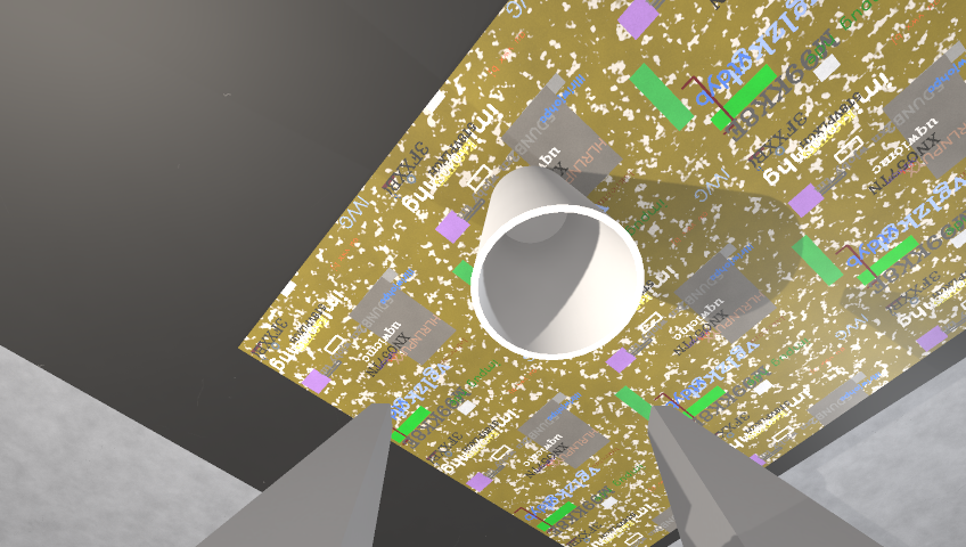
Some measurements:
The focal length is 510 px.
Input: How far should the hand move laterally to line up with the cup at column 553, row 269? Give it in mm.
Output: The sideways correction needed to align the end effector with the cup at column 553, row 269 is 30 millimetres to the right.
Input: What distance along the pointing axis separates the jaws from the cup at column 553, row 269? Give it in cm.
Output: The along-axis distance from the fingertips to the cup at column 553, row 269 works out to 15.9 centimetres.
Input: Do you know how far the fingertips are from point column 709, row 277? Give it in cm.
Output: The straight-line distance between the gripper tips and point column 709, row 277 is 24.8 centimetres.
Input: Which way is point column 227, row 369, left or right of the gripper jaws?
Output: To bring the tool in line with point column 227, row 369, nudge it left.
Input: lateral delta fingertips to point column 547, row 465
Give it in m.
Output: The horizontal offset in the image from the tool tip to point column 547, row 465 is 0.041 metres to the right.
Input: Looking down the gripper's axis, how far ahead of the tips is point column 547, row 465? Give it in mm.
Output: Only counting the approach direction, point column 547, row 465 is forward of the fingertip plane by 197 millimetres.
